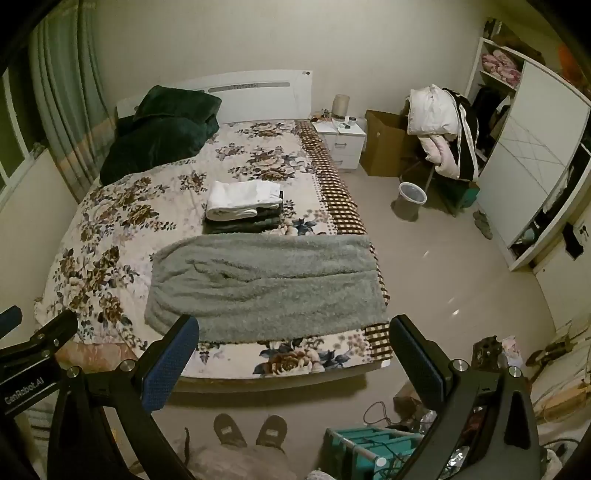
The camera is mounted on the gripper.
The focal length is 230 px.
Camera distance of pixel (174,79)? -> I'd estimate 138.8 centimetres.
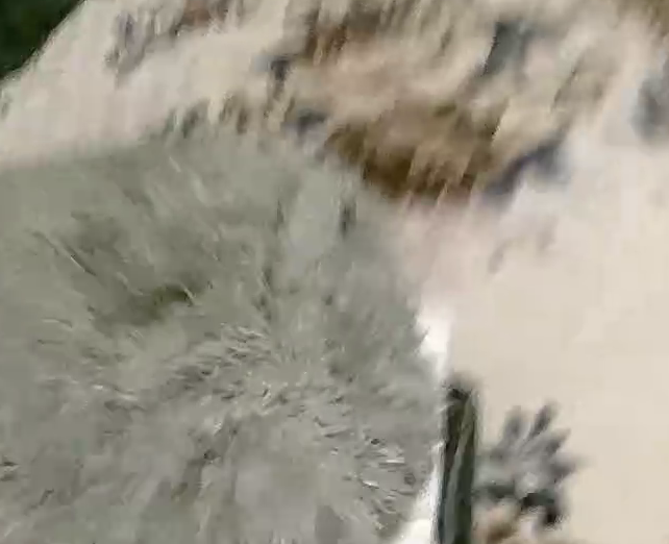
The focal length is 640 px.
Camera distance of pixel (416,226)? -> I'd estimate 46.4 centimetres.
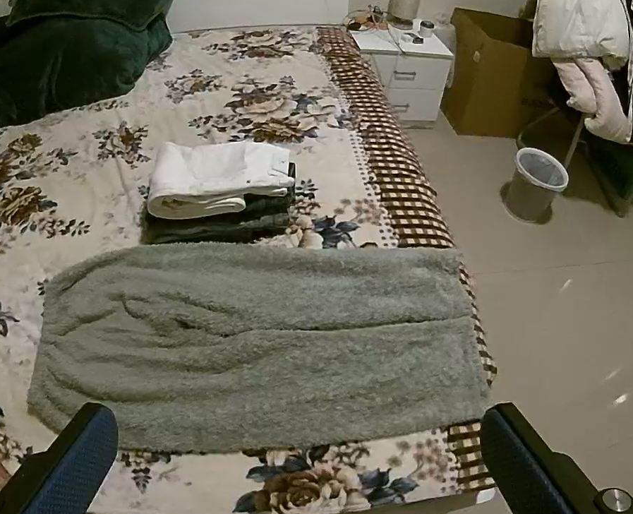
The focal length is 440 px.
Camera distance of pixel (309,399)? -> I'd estimate 80.4 centimetres.
